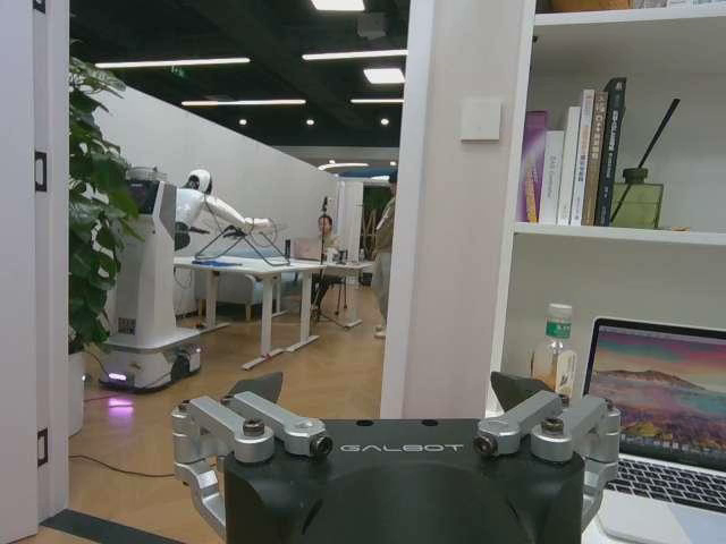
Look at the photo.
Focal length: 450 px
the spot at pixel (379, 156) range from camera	6.020 m
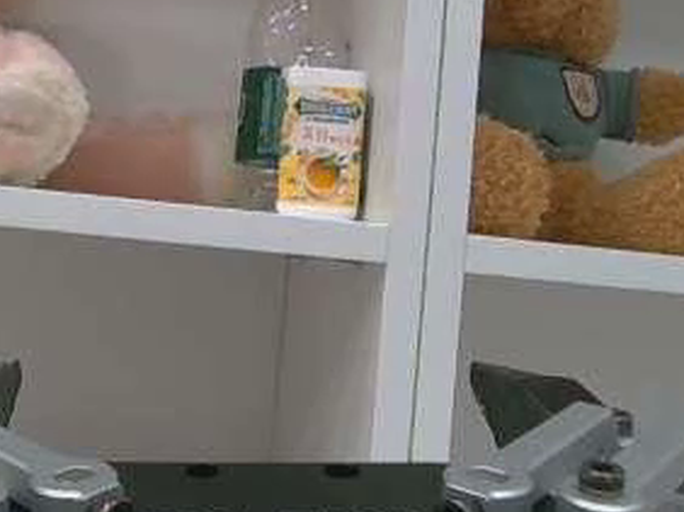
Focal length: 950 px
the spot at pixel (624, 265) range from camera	0.479 m
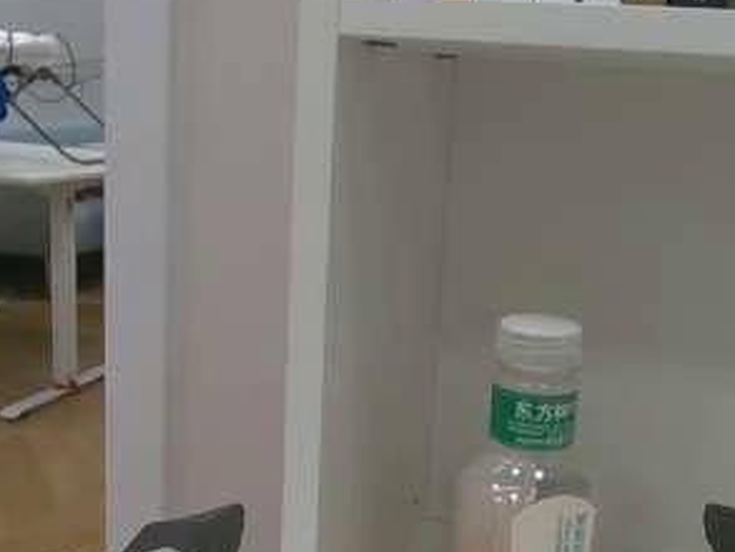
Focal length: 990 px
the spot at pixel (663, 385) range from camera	0.646 m
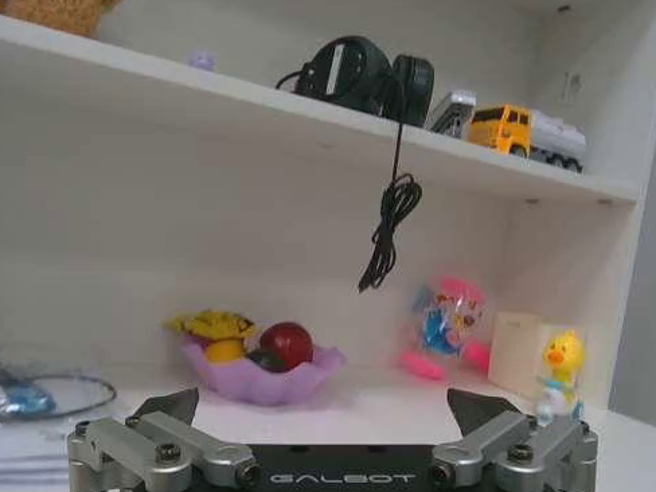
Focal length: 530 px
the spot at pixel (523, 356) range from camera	0.854 m
